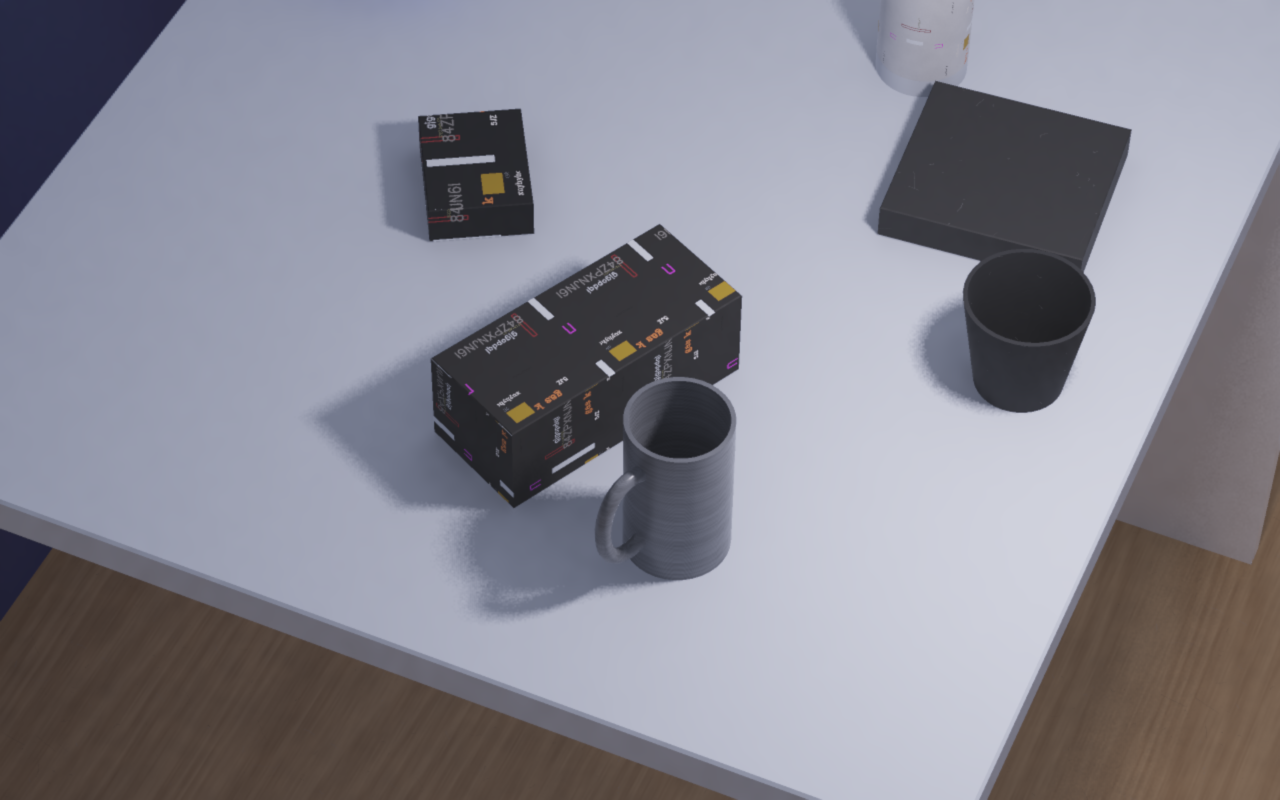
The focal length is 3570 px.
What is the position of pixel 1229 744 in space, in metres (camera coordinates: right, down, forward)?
(0.494, 0.289, 2.995)

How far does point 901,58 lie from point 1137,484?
0.769 m

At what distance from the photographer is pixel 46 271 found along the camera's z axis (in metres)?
2.358

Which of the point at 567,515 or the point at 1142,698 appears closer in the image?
the point at 567,515

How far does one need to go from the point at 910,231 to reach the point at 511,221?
0.265 m

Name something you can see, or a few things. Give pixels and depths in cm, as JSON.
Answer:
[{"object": "mug", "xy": [673, 481], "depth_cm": 212.1}]

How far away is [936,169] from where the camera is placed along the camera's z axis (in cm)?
239.1

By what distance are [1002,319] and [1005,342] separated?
0.083 meters

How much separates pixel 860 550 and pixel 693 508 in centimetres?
12.7

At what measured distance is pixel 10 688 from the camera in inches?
118.98

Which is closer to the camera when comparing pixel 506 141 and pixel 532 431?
pixel 532 431

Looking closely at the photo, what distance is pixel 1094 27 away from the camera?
252.3 centimetres

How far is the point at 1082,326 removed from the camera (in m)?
2.229

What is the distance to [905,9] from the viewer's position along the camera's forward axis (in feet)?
7.938

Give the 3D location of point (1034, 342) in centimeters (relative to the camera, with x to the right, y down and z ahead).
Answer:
(25.5, -3.7, 231.4)

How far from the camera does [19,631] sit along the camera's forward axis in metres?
3.062

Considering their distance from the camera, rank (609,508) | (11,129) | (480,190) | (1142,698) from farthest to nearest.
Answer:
(1142,698) > (11,129) > (480,190) > (609,508)

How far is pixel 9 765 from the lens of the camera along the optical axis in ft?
9.744
